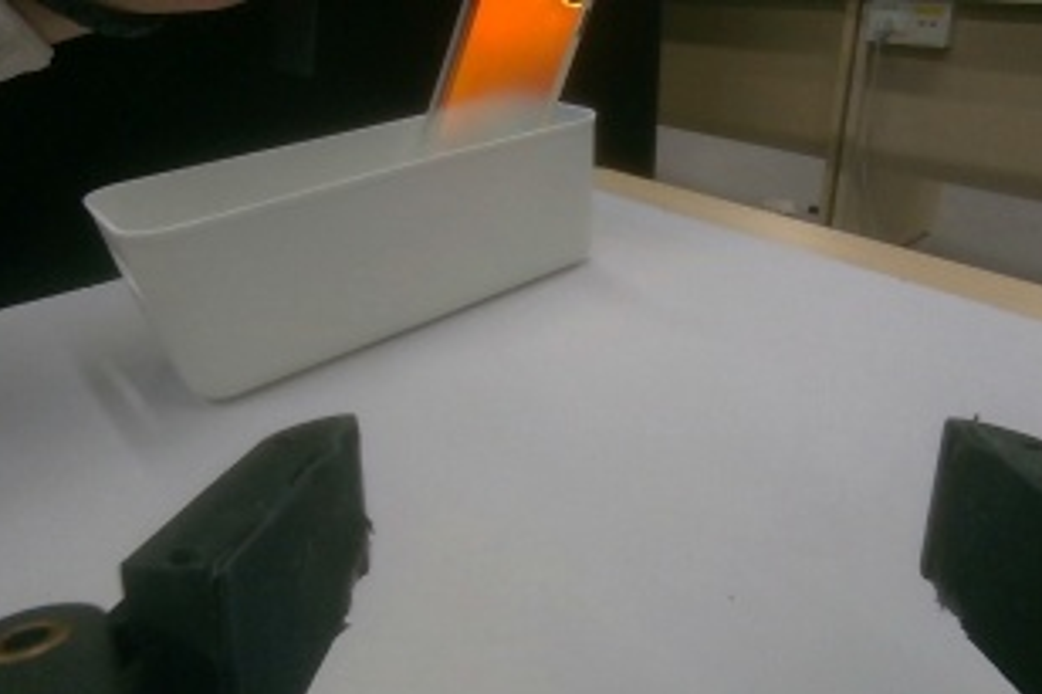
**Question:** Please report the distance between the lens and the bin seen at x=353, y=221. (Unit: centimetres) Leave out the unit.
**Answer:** 37.3

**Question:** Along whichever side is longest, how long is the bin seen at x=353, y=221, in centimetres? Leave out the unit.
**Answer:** 25.7

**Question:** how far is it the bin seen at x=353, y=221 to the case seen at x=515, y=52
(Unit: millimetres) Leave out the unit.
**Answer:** 161

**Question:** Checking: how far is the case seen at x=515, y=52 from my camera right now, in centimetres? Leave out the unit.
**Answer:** 44.7

